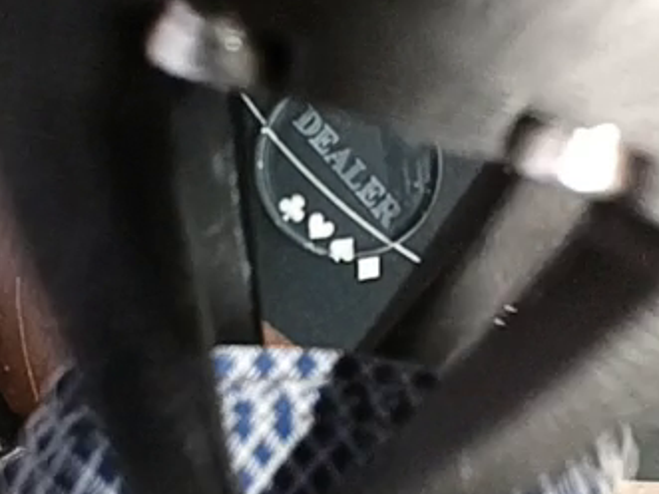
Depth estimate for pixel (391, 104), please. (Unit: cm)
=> I'd say 3.6 cm.
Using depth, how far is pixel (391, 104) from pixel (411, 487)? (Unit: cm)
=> My estimate is 3.0 cm.
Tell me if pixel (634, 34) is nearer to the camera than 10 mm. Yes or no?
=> no
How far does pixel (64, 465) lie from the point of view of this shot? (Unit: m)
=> I'd say 0.060 m.
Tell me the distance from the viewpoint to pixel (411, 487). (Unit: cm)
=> Approximately 5.0 cm.
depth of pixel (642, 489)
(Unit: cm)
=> Its depth is about 22.3 cm.
